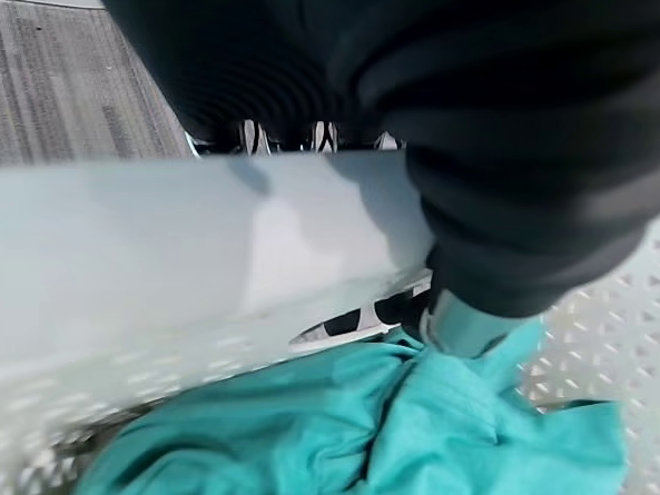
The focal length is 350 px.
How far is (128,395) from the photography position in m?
0.090

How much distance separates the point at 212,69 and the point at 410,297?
0.082 m

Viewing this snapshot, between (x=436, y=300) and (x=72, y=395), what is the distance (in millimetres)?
80

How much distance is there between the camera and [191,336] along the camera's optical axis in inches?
2.60

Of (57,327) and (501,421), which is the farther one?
(501,421)

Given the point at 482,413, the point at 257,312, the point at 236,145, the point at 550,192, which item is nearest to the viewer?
the point at 550,192

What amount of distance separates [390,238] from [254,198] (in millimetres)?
29

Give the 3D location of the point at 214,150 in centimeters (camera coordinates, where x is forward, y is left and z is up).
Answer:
(9.4, 3.0, 2.5)

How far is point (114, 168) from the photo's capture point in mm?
55

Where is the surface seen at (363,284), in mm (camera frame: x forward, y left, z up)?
(78, -8, -8)

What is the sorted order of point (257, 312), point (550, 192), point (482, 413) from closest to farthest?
point (550, 192) → point (257, 312) → point (482, 413)

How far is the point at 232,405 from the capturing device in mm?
124

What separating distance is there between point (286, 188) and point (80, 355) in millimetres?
44

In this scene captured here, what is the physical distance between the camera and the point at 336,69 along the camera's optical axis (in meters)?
0.058

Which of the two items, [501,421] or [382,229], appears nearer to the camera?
[382,229]

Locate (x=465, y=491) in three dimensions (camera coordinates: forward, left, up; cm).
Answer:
(13.6, -5.5, -10.0)

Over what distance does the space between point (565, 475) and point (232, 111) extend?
192 millimetres

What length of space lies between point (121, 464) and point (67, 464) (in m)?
0.017

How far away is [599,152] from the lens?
42mm

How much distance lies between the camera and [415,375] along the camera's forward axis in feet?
0.502

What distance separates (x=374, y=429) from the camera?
0.447 feet

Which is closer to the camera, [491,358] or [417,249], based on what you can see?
[417,249]

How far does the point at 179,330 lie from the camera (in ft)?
0.200
